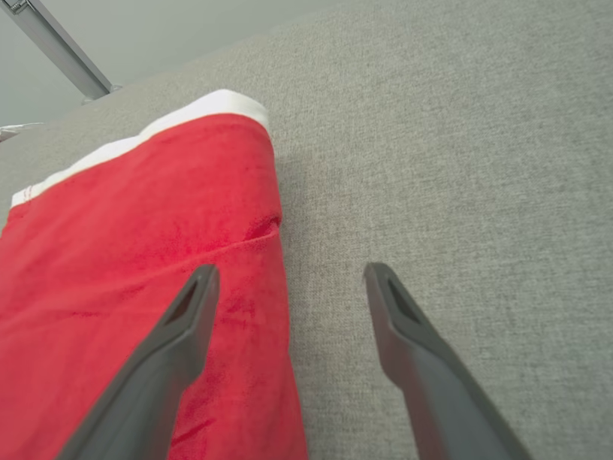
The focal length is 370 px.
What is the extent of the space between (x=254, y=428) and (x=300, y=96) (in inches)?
7.43

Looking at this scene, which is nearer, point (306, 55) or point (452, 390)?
point (452, 390)

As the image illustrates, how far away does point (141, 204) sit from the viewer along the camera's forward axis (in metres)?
0.139

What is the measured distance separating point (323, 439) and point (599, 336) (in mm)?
93

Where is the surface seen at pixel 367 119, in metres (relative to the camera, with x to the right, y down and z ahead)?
(0.032, -0.057, 0.197)

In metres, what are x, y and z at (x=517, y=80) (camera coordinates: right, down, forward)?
(0.099, -0.070, 0.181)

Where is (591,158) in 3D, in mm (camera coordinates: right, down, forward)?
(109, -27, 149)

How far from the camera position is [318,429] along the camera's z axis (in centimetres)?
12.6

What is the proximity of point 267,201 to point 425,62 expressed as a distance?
134mm

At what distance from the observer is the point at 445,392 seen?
67 millimetres

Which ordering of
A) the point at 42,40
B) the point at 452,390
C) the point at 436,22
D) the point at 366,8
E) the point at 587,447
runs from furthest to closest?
the point at 42,40 > the point at 366,8 > the point at 436,22 > the point at 587,447 > the point at 452,390

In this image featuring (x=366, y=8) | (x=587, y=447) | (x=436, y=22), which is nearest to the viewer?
(x=587, y=447)

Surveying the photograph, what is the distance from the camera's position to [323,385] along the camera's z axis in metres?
0.133

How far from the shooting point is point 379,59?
225 mm

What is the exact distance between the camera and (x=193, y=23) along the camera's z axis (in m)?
0.601

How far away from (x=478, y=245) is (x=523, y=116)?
68 mm

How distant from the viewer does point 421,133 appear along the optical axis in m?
0.180

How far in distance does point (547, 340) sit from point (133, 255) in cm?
14.2

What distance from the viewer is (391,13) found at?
0.254 m

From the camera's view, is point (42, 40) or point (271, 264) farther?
point (42, 40)

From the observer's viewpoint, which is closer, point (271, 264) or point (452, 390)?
point (452, 390)

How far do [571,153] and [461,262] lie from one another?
6.4cm

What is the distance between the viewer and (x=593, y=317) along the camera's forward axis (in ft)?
0.392
